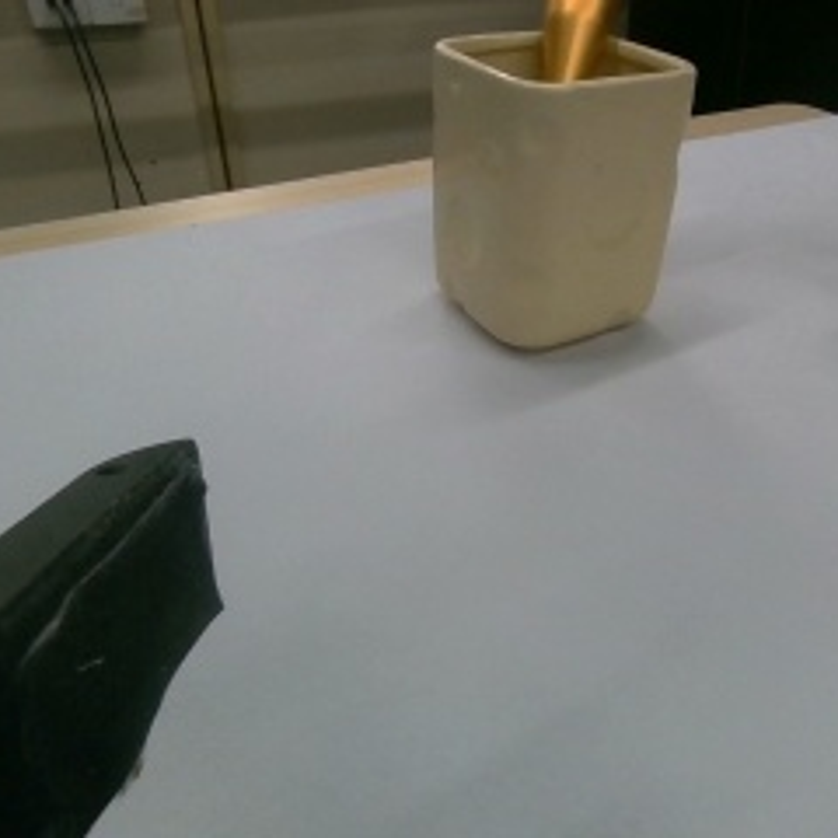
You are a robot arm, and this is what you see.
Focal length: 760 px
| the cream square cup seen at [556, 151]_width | 10 cm. |
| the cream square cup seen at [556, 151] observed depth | 26 cm. |
